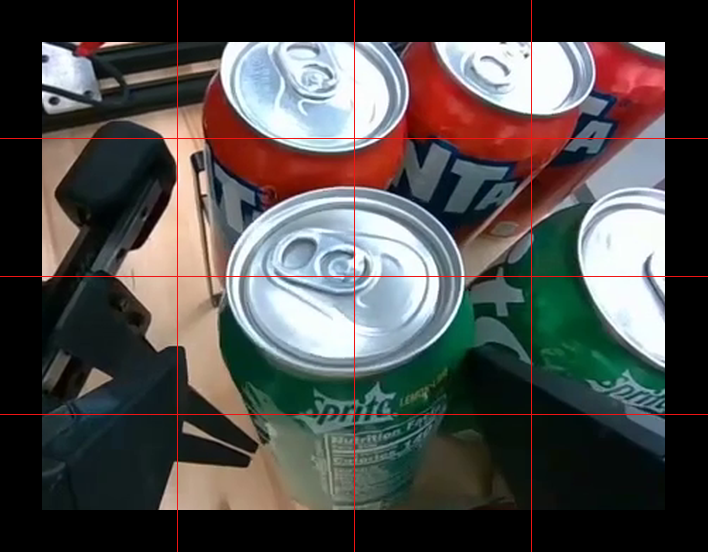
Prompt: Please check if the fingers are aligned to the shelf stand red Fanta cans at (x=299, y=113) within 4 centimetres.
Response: no

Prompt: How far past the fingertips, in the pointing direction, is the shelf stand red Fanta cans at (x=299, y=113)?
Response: 4.0 centimetres

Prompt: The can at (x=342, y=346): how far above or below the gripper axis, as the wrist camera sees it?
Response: 1.4 centimetres up

